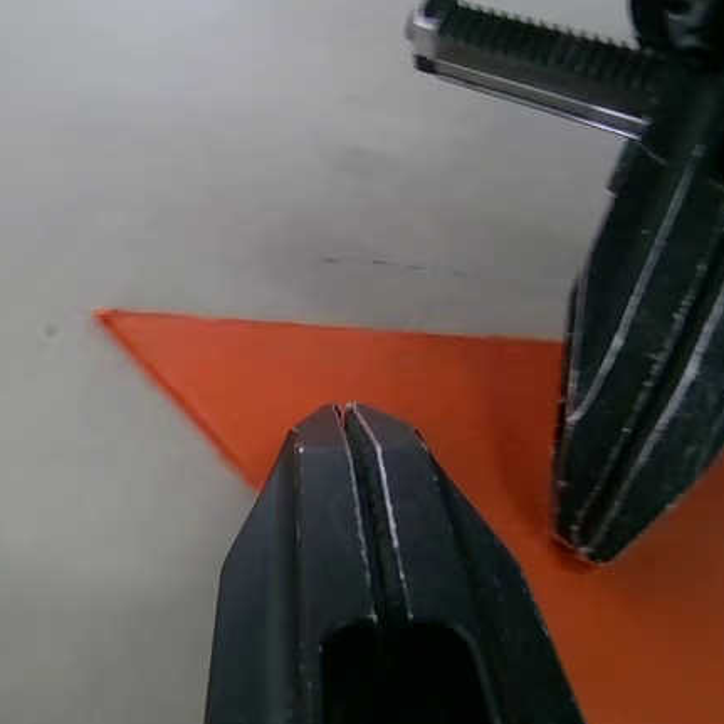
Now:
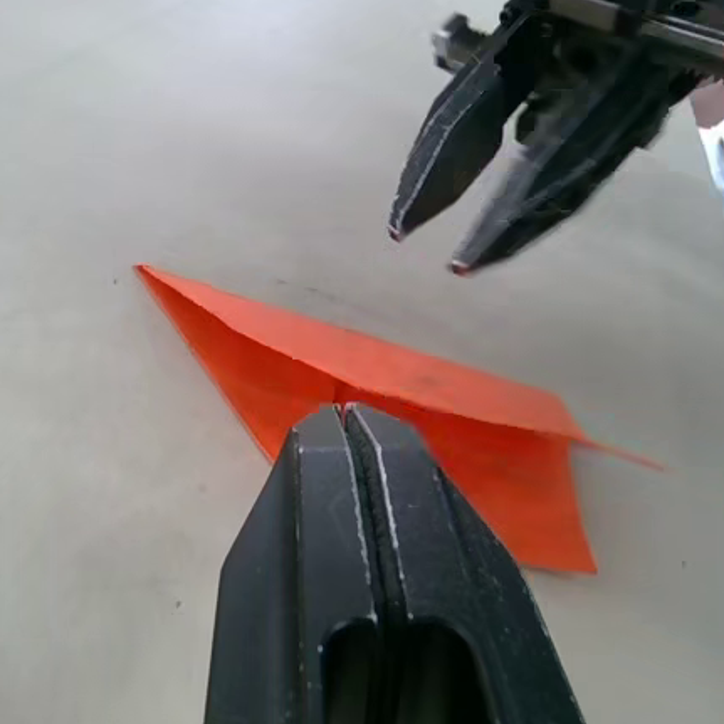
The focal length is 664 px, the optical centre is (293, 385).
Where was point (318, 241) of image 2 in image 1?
[360, 188]
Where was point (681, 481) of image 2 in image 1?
out of view
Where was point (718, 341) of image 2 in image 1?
out of view
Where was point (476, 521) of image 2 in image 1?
on the gripper
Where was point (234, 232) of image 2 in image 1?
[230, 204]
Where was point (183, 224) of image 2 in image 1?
[149, 209]
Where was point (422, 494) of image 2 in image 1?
on the gripper
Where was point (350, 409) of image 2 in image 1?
on the gripper
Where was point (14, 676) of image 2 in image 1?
out of view
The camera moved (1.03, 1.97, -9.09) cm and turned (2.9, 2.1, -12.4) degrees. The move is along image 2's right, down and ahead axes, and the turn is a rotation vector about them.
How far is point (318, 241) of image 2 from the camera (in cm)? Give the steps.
In image 1: (360, 188)
Lens distortion: small
Corrected for the turn = (360, 188) rotated by (-2.9, -2.1, 12.4) degrees = (371, 240)
Shift in x = 371 - 318 = 53 px
Pixels from centre = 371 - 293 = 78 px
Depth = (focal length * move right - pixels from centre * move ahead) / shift = (664 * 1.03 - 78 * (-9.09)) / 53 = (683.92 - (-709.02)) / 53 = 1392.94 / 53 = 26.3 cm
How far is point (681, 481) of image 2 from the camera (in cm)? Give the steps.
In image 1: out of view, so can't triangulate
Estimated depth ≈ 21.7 cm
